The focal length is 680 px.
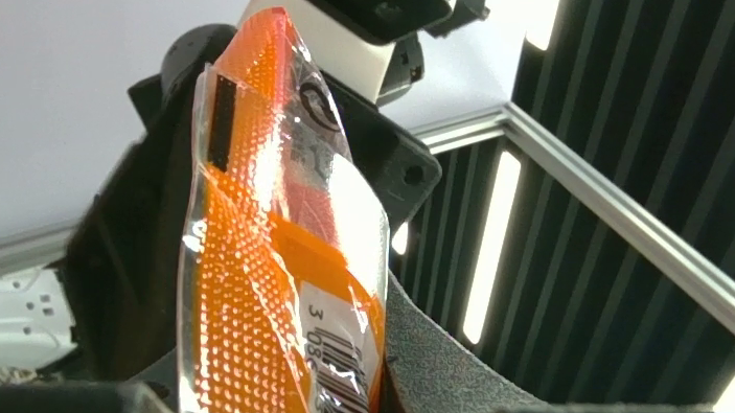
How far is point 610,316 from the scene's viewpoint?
290.2 cm

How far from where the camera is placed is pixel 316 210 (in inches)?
3.75

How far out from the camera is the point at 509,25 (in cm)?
87.7

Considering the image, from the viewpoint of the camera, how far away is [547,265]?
3.112m

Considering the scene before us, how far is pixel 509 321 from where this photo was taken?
11.131 feet

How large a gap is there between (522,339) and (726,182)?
1330 millimetres

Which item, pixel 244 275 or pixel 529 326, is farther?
pixel 529 326

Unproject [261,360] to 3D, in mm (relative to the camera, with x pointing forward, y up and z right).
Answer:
(76, -17, -12)

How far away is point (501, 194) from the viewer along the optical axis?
319.8 cm

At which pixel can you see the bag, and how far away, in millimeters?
(275, 258), 86 millimeters

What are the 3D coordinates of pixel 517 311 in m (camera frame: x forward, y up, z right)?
(3.331, -0.497, 0.708)

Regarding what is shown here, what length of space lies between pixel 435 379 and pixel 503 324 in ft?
11.321

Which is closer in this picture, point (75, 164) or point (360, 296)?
point (360, 296)

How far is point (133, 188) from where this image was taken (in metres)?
0.210

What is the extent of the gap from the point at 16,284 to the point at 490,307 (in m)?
3.123

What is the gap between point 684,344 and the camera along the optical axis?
2714mm

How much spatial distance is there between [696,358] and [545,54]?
4.305 ft

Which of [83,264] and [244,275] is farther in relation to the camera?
[83,264]
